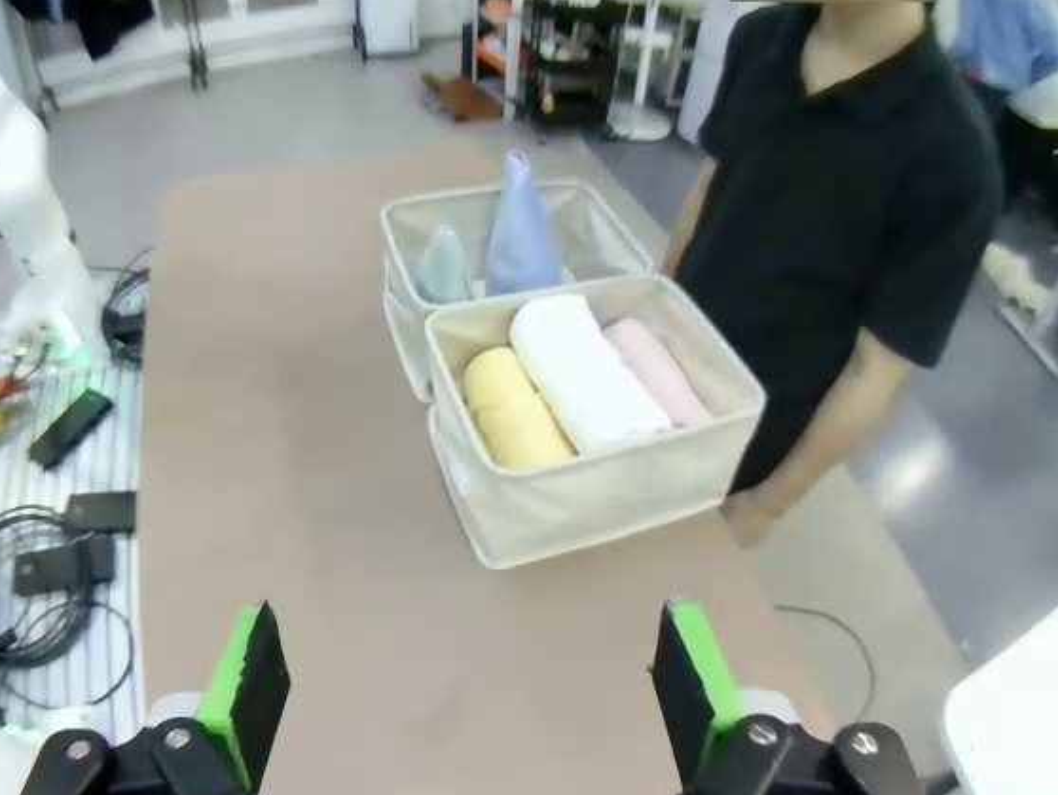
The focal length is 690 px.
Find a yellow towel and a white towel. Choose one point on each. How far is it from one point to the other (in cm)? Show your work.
Yellow towel: pixel (524, 437), depth ≈ 66.1 cm
White towel: pixel (600, 403), depth ≈ 61.6 cm
Difference across the image ≈ 7.2 cm
Depth difference = 66.1 - 61.6 = 4.5 cm
Straight-line distance = √(difference across the image² + depth difference²) = √(7.2² + 4.5²) = 8.5 cm
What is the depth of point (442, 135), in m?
3.03
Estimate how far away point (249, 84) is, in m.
3.49
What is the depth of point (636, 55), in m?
2.95
